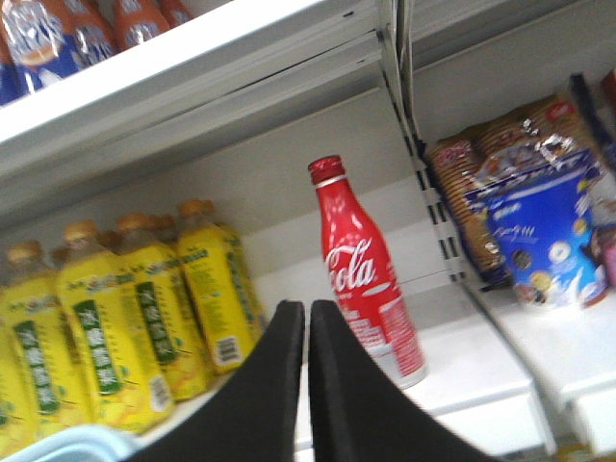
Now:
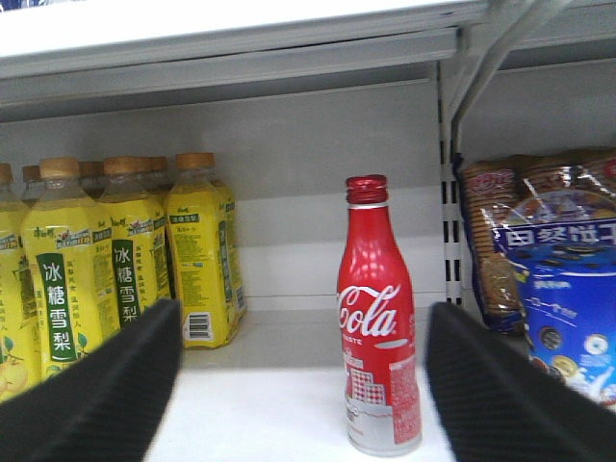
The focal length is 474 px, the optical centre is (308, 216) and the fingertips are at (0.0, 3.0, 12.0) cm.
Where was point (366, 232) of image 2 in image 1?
[333, 202]
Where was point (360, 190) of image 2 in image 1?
[319, 169]
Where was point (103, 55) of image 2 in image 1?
[92, 126]
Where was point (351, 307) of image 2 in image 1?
[336, 268]
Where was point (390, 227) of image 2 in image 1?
[352, 194]
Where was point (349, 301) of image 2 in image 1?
[333, 263]
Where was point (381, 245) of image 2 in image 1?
[347, 209]
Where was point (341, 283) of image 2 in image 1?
[324, 252]
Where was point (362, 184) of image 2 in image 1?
[320, 164]
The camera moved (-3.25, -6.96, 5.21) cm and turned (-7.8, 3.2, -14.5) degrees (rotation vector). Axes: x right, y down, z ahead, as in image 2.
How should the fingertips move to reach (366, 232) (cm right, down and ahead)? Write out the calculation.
Match in image 1: (333, 202)
Lens distortion: small
Without the rotation = (333, 202) rotated by (7.8, -3.2, 14.5) degrees = (318, 141)
Disparity in y = 141 - 232 = -91 px
Pixels from centre = 141 - 216 = -75 px
Depth = (focal length * move down - pixels from centre * move ahead) / disparity = (474 * (-6.96) - (-75) * 5.21) / (-91) = (-3299.04 - (-390.75)) / (-91) = -2908.29 / (-91) = 32.0 cm
Right of the camera = (x - centre x) * depth / focal length = (366 - 308) * 32.0 / 474 = 3.9 cm
Down from the camera = (y - centre y) * depth / focal length = (232 - 216) * 32.0 / 474 = 1.1 cm
Offset = (right, down, depth) - fingertips = (3.9, 1.1, 32.0) - (0.0, 3.0, 12.0) = (3.9, -1.9, 20.0) cm
Would closing now pinch that exact spot? no
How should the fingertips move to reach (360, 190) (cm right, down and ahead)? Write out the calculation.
Match in image 1: (319, 169)
Lens distortion: small
Without the rotation = (319, 169) rotated by (7.8, -3.2, 14.5) degrees = (313, 104)
Disparity in y = 104 - 190 = -86 px
Pixels from centre = 104 - 216 = -112 px
Depth = (focal length * move down - pixels from centre * move ahead) / disparity = (474 * (-6.96) - (-112) * 5.21) / (-86) = (-3299.04 - (-583.52)) / (-86) = -2715.52 / (-86) = 31.6 cm
Right of the camera = (x - centre x) * depth / focal length = (360 - 308) * 31.6 / 474 = 3.5 cm
Down from the camera = (y - centre y) * depth / focal length = (190 - 216) * 31.6 / 474 = -1.7 cm
Offset = (right, down, depth) - fingertips = (3.5, -1.7, 31.6) - (0.0, 3.0, 12.0) = (3.5, -4.7, 19.6) cm
Would closing now pinch that exact spot? no
